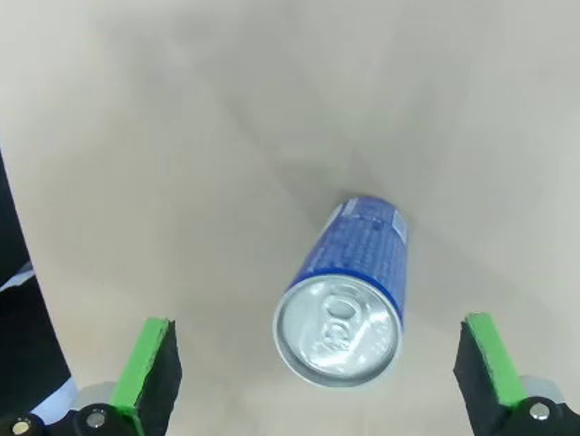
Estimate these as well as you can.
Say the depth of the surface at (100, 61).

32.7 centimeters

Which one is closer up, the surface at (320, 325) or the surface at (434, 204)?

the surface at (320, 325)

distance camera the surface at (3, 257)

66.7 centimeters

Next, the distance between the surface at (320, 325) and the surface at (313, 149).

13.9 centimeters

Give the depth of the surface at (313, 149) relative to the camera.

30.9 centimeters

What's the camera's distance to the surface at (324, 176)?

31.2 centimeters

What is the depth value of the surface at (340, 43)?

28.8 centimeters

